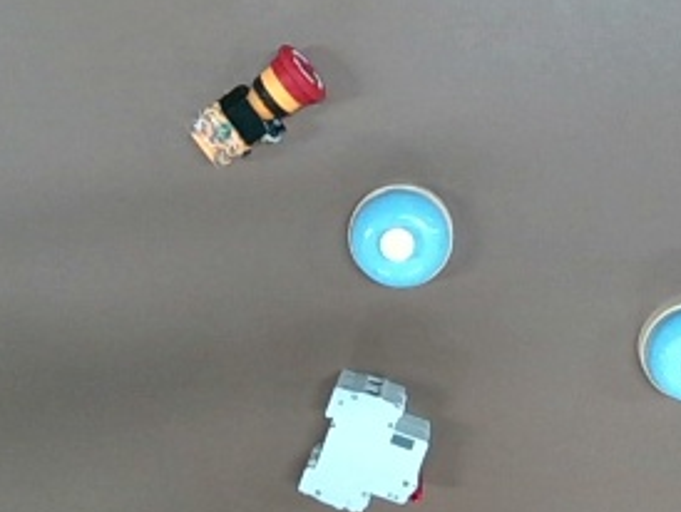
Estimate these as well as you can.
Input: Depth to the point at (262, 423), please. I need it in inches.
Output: Looks like 25.0 in.
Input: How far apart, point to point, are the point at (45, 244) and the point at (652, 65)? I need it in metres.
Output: Somewhere around 0.390 m.
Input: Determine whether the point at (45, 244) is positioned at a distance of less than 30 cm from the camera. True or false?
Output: false
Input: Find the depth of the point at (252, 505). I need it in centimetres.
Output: Depth: 64.8 cm.
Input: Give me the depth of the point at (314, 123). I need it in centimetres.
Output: Close to 58.9 cm.
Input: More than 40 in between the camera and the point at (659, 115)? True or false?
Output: false
